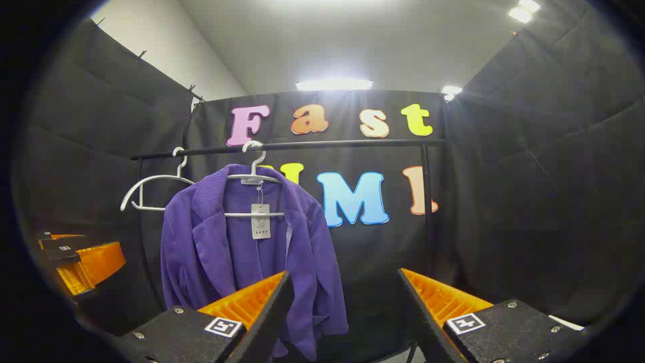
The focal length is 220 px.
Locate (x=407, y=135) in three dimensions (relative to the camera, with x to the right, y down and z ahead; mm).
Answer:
(479, -297, 1130)

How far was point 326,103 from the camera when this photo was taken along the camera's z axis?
1265mm

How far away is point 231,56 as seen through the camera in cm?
208.2

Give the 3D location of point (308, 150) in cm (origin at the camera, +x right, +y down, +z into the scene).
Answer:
(-7.8, -18.7, 113.1)

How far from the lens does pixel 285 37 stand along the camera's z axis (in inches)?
72.83

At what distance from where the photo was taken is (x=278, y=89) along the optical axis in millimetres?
2882

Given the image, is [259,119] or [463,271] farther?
[259,119]

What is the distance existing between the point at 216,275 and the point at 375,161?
920 millimetres

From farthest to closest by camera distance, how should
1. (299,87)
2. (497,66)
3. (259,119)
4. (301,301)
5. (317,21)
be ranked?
1. (299,87)
2. (317,21)
3. (259,119)
4. (497,66)
5. (301,301)

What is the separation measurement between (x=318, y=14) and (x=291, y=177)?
1.853 metres

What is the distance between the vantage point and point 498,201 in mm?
658

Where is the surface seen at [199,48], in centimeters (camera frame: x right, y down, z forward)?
(-147.9, -169.5, 169.8)

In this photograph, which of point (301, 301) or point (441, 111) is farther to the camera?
point (441, 111)

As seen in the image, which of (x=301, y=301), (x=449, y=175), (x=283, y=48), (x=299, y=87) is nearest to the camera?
(x=301, y=301)

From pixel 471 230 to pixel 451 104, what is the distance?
2.819 feet

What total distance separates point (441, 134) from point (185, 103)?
5.678ft

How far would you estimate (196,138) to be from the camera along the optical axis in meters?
1.241

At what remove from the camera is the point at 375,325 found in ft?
2.537

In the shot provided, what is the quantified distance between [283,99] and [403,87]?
217.5 cm

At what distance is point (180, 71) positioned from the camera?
1.582 m

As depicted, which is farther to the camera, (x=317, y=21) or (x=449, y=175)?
(x=317, y=21)

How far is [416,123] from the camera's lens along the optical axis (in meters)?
1.159

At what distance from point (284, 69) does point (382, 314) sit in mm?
2983
